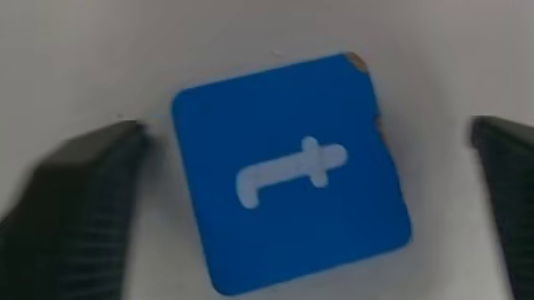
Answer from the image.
<question>gripper aperture needed for the blue block, in millimetres? Number only.</question>
<answer>30</answer>
